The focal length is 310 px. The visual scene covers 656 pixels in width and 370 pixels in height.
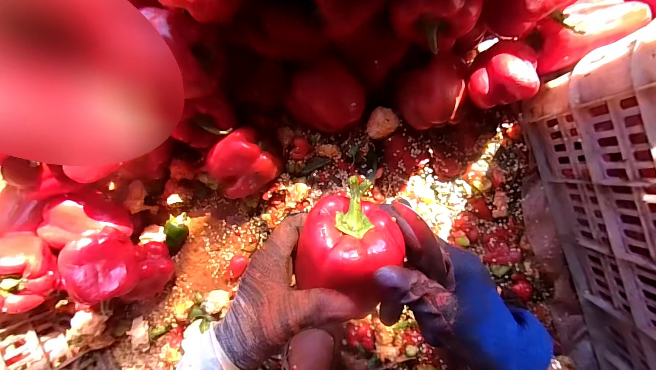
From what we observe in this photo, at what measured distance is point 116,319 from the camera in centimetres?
51.1

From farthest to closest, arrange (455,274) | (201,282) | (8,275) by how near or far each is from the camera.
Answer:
(201,282) > (8,275) > (455,274)

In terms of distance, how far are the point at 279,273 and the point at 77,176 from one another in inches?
12.14

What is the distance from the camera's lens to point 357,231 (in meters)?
0.248

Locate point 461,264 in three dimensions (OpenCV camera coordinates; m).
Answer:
(0.103, 0.061, 0.238)

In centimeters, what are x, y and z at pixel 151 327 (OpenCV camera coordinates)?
(-28.9, 23.4, 51.0)

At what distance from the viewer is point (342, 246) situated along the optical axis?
231mm

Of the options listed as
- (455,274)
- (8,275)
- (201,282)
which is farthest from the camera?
(201,282)

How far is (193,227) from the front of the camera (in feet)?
1.659

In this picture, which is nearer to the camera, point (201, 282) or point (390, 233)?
point (390, 233)

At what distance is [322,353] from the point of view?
17.00 inches

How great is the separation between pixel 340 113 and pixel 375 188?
120mm

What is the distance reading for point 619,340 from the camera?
1.272ft

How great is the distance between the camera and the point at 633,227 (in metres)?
0.314

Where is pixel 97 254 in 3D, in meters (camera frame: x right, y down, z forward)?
(-0.302, 0.090, 0.406)

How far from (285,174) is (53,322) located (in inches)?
16.75

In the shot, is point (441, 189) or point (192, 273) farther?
point (192, 273)

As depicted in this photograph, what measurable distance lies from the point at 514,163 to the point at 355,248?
0.318 m

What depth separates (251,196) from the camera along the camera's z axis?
0.472 m

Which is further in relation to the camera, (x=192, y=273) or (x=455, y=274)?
(x=192, y=273)

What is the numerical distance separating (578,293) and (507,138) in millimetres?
233

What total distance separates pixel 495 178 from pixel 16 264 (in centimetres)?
62.5

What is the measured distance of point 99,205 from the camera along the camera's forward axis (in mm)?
456
